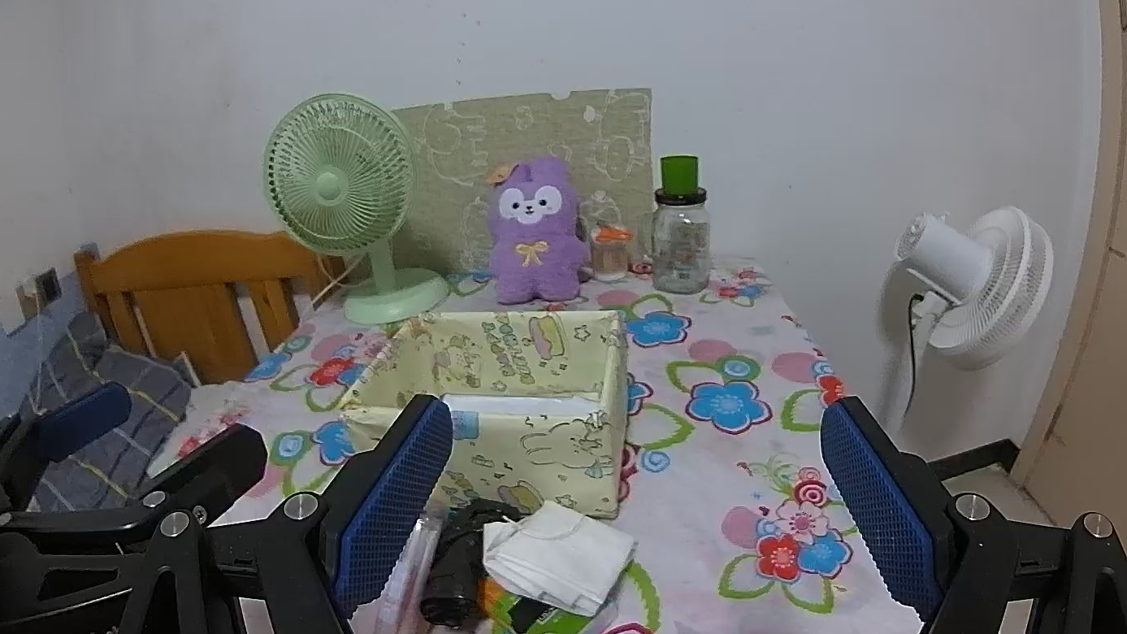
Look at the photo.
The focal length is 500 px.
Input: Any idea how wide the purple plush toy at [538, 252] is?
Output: Looks like 4.9 inches.
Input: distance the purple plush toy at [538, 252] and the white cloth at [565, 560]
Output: Somewhere around 18.9 inches.
